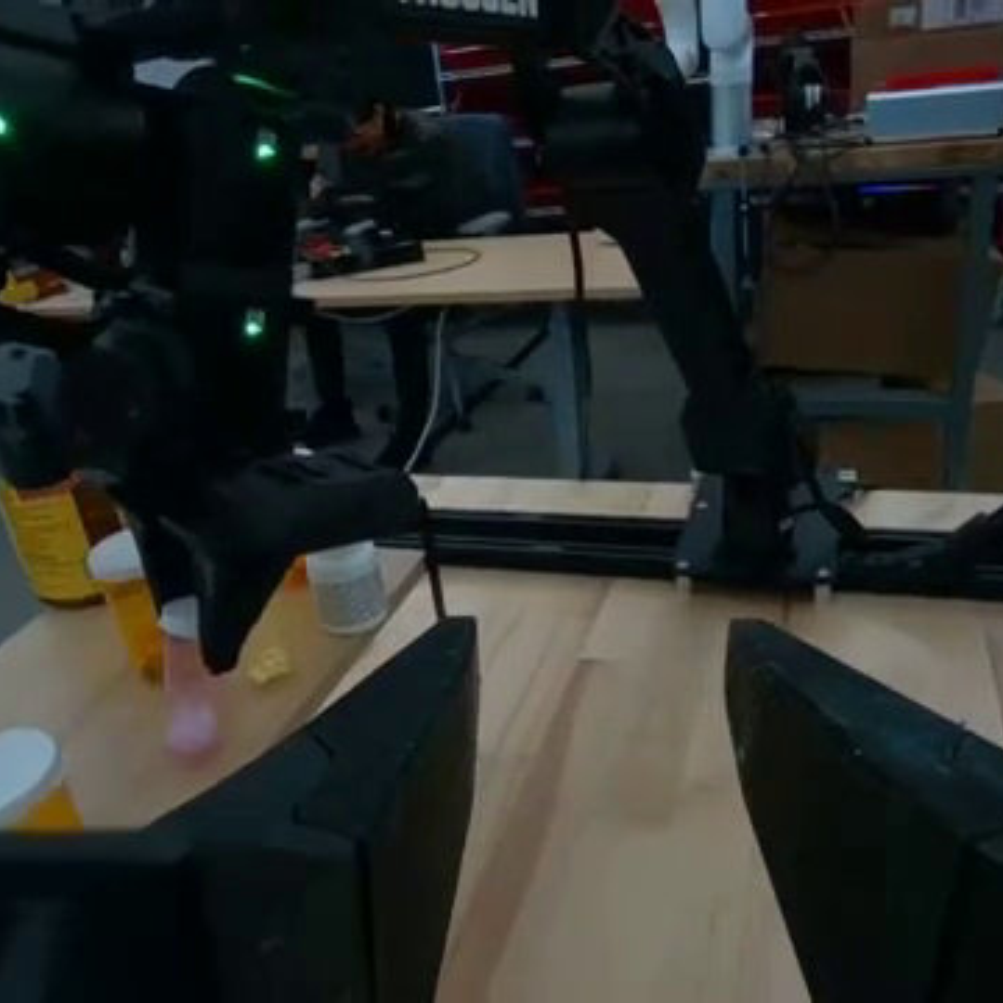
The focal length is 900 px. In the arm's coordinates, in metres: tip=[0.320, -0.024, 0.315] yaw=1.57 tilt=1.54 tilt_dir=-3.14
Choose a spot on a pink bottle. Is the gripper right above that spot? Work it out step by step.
Pink bottle: at (190, 722)
Going straight down, the gripper lands: below the image
Error right in the image ~ -0.167 m
Error up in the image ~ 0.222 m
Image right, in the arm's axes = (cos(yaw), sin(yaw)) = (cos(1.57), sin(1.57)) = (0.001, 1.000)
Image up, in the arm's axes = (-sin(yaw), cos(yaw)) = (-1.000, 0.001)
Move = error right * image right + error up * image up = -0.167 * (0.001, 1.000) + 0.222 * (-1.000, 0.001) = (-0.222, -0.167) m
Target = tip + move = (0.320, -0.024) + (-0.222, -0.167) = (0.098, -0.191) m
Length of the move = sqrt((-0.222)**2 + (-0.167)**2) = 0.278 m
Lined up (within 0.02 m)? 0.278 >= 0.02, so no
